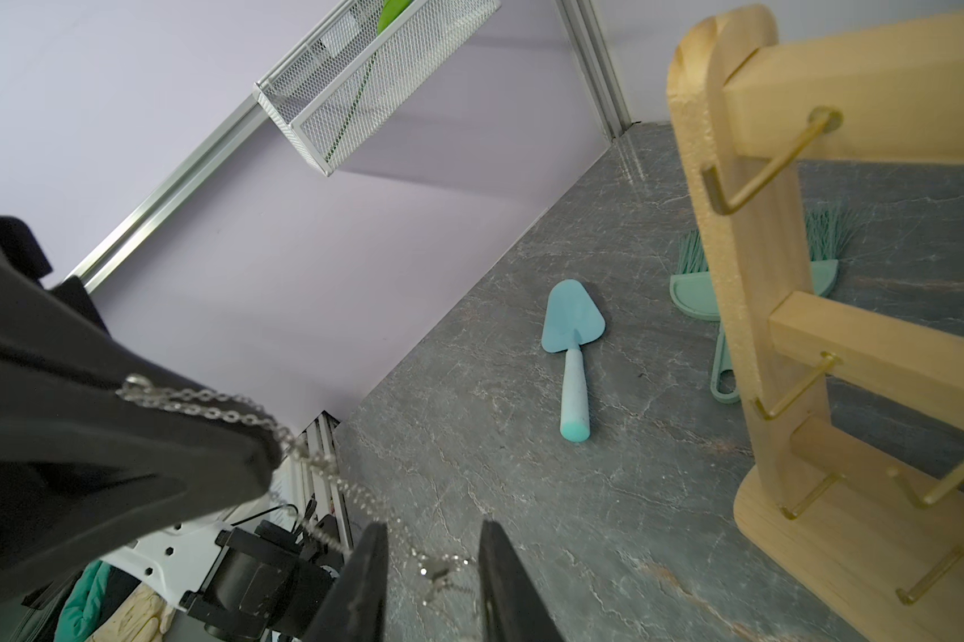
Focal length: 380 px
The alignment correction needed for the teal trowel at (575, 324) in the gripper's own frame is 7 inches to the right and 4 inches down.
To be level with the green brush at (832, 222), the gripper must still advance 11 inches.
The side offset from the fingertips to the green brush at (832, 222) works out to 14 inches to the right.
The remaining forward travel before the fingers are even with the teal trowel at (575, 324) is 13 inches.
